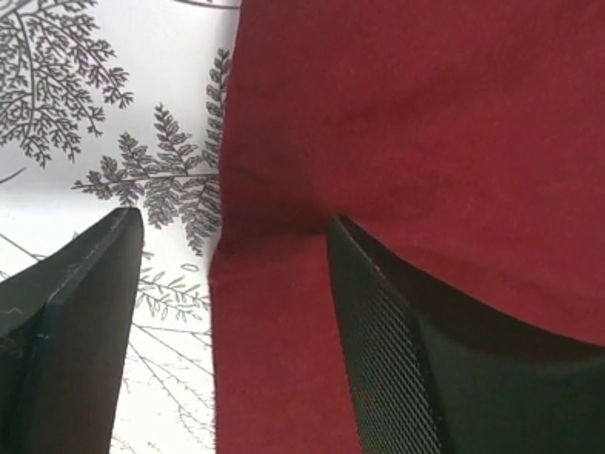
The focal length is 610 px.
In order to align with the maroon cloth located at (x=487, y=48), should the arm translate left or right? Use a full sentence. To line up with the maroon cloth, the gripper must shift right.
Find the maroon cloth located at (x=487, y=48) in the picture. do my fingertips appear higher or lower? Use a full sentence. The fingertips are lower in the picture.
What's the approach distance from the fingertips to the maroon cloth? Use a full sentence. Along the gripper's pointing direction, the maroon cloth lies ahead of the fingertips by 29mm.
